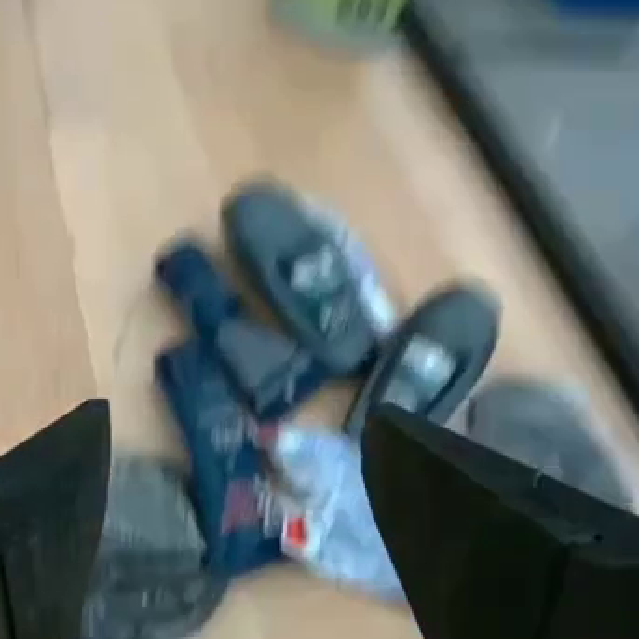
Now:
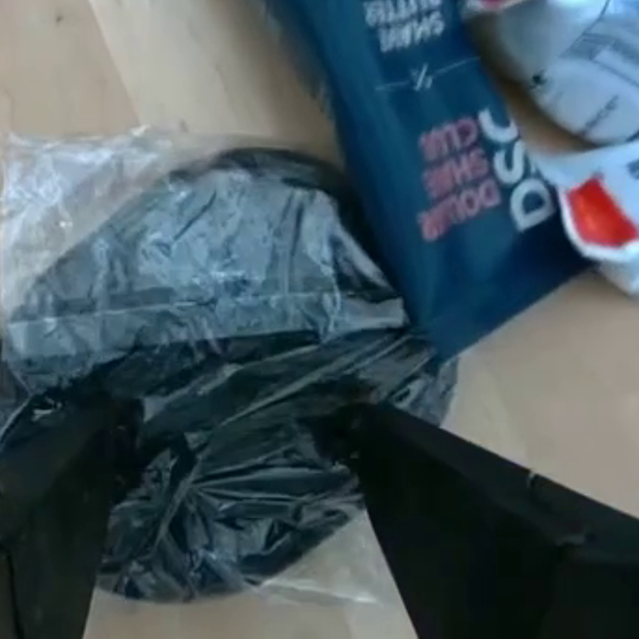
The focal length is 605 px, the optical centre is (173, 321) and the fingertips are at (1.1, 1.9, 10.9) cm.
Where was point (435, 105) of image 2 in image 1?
[234, 474]
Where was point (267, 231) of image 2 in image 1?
[162, 502]
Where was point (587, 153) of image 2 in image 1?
[298, 506]
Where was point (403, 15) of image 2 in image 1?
[225, 436]
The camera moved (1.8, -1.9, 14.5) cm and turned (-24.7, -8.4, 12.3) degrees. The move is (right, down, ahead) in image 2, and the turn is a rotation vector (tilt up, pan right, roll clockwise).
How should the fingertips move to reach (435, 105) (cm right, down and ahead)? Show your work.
Match in image 1: (234, 474)
Lens distortion: small
With the camera's turn undone = (234, 474) rotated by (24.7, 8.4, -12.3) degrees = (329, 184)
Shift in x = 329 - 435 = -106 px
Pixels from centre = 329 - 173 = 156 px
Depth = (focal length * move right - pixels from centre * move ahead) / shift = (605 * 1.8 - 156 * 14.5) / (-106) = (1089 - 2262) / (-106) = -1173 / (-106) = 11.1 cm
Right of the camera = (x - centre x) * depth / focal length = (435 - 173) * 11.1 / 605 = 4.8 cm
Down from the camera = (y - centre y) * depth / focal length = (105 - 321) * 11.1 / 605 = -4.0 cm
Offset = (right, down, depth) - fingertips = (4.8, -4.0, 11.1) - (1.1, 1.9, 10.9) = (3.7, -5.9, 0.2) cm
Between the fingers? no
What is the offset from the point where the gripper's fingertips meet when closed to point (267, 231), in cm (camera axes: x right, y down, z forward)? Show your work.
Match in image 1: (162, 502)
Lens distortion: small, but the shift is too small to rely on once the turn is undone
Estimated depth ≈ 11.2 cm
Right of the camera = (x - centre x) * depth / focal length = (267 - 173) * 11.2 / 605 = 1.7 cm
Down from the camera = (y - centre y) * depth / focal length = (231 - 321) * 11.2 / 605 = -1.7 cm
Offset = (right, down, depth) - fingertips = (1.7, -1.7, 11.2) - (1.1, 1.9, 10.9) = (0.6, -3.6, 0.3) cm
Between the fingers? no
